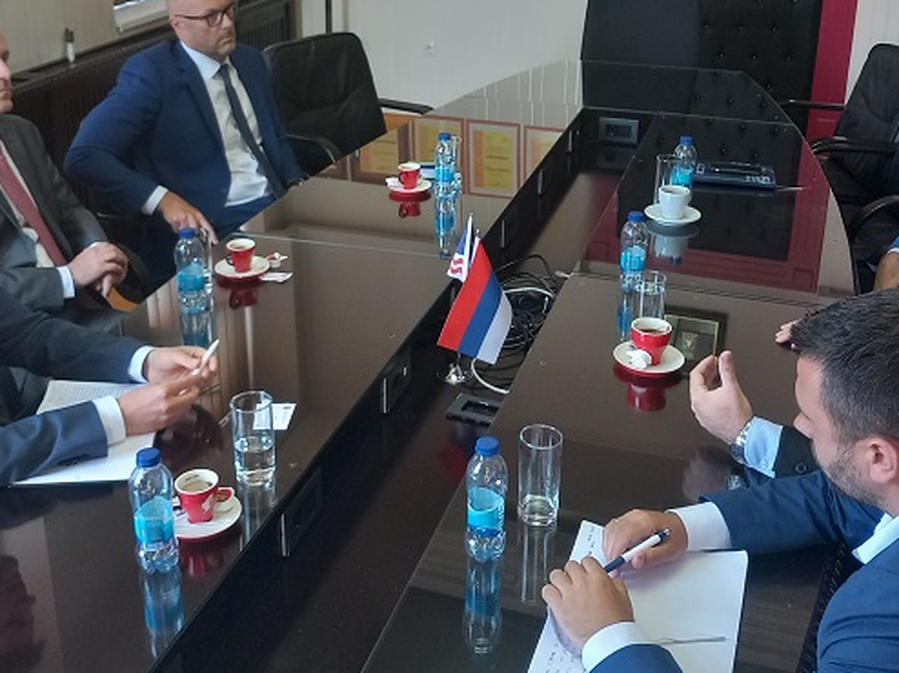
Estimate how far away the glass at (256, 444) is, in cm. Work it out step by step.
Opposite edges: (249, 390), (257, 486)
Actual span ~ 13.7 cm
Span in the image = sqrt((257 - 249)**2 + (486 - 390)**2) = 96 px
Focal length ~ 1140 px
Distance = focal length * actual span / span in the image = 1140 * 13.7 / 96 = 162.7 cm
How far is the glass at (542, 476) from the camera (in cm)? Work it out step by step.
Opposite edges: (540, 423), (538, 528)
Actual span ~ 13.6 cm
Span in the image = sqrt((540 - 538)**2 + (528 - 423)**2) = 105 px
Distance = focal length * actual span / span in the image = 1140 * 13.6 / 105 = 147.7 cm
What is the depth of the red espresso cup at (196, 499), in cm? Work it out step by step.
Opposite edges: (196, 469), (196, 523)
Actual span ~ 7.3 cm
Span in the image = 523 - 469 = 54 px
Distance = focal length * actual span / span in the image = 1140 * 7.3 / 54 = 154.1 cm
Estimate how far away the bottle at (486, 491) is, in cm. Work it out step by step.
Opposite edges: (486, 436), (486, 561)
Actual span ~ 16.1 cm
Span in the image = 561 - 436 = 125 px
Distance = focal length * actual span / span in the image = 1140 * 16.1 / 125 = 146.8 cm
